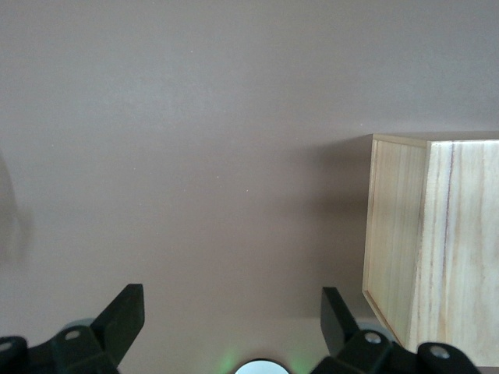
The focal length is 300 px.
1. Depth reading at the block?
It's about 16.8 inches away.
2. Quick one: is the block leftward of the tool tip? Write 1 for yes and 0 for no.
0
